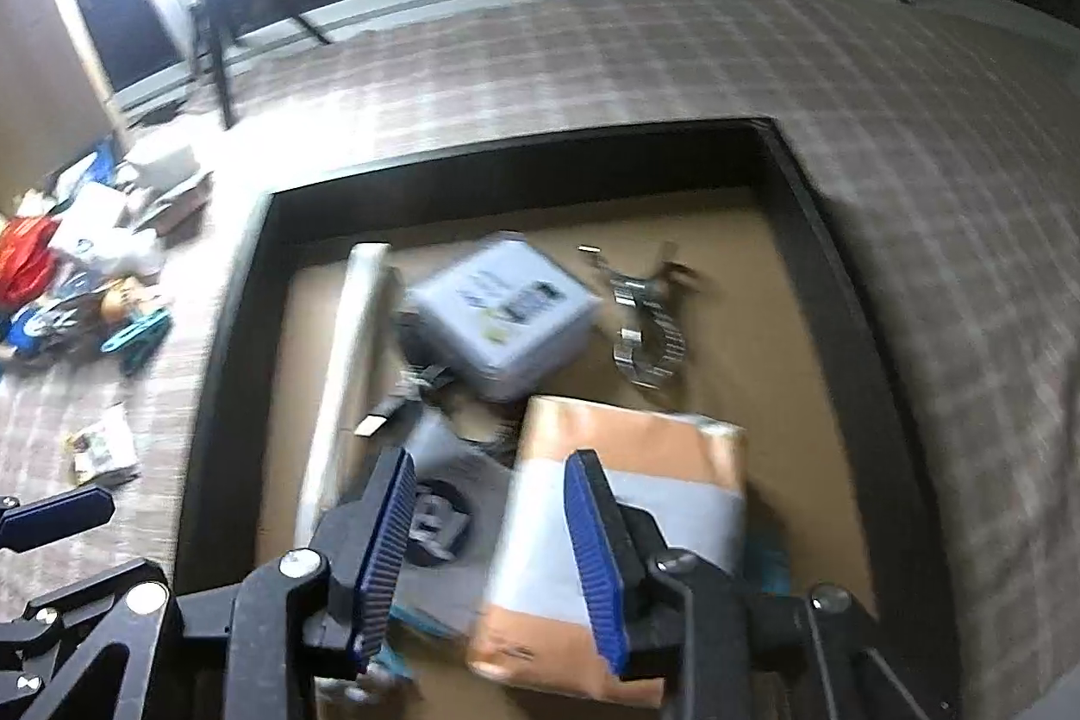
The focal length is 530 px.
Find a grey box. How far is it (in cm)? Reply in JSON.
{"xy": [504, 311], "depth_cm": 23.8}
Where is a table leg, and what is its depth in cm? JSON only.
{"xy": [215, 53], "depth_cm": 40.7}
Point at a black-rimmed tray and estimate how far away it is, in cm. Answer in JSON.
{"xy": [228, 354], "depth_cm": 24.7}
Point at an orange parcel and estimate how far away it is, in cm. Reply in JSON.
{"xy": [659, 466], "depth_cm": 17.5}
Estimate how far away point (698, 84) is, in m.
0.36
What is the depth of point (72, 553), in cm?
24.3
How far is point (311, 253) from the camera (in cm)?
32.8
